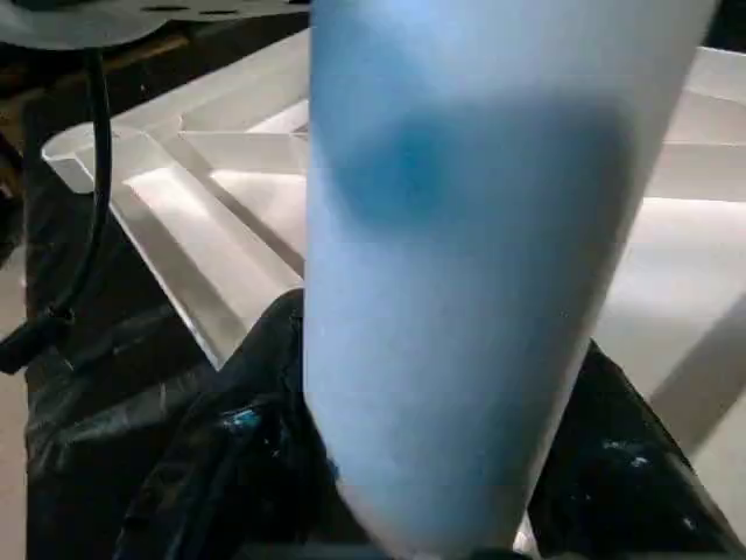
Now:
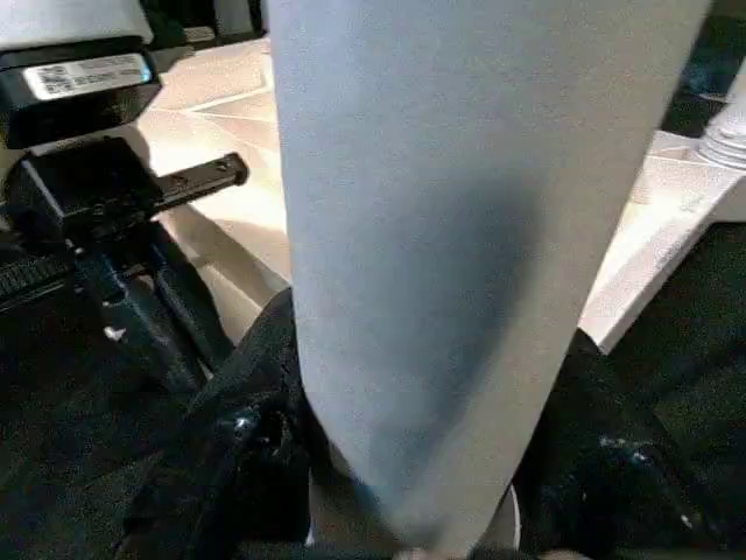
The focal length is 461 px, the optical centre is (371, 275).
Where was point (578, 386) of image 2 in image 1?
on the gripper
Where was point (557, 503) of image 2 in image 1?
on the gripper
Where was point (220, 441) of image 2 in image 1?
on the gripper
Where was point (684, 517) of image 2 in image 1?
on the gripper
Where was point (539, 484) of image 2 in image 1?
on the gripper
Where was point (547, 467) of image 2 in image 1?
on the gripper
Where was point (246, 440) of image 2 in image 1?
on the gripper
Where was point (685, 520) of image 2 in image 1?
on the gripper
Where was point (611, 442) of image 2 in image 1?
on the gripper
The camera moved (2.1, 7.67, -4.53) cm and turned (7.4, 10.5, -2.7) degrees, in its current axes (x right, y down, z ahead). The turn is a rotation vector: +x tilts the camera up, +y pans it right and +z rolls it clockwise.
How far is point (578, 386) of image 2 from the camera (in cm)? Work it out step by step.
Same point in image 1: it moves with the camera, so can't triangulate
Estimated depth ≈ 7.2 cm
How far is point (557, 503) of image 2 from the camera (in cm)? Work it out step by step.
Same point in image 1: it moves with the camera, so can't triangulate
Estimated depth ≈ 7.0 cm
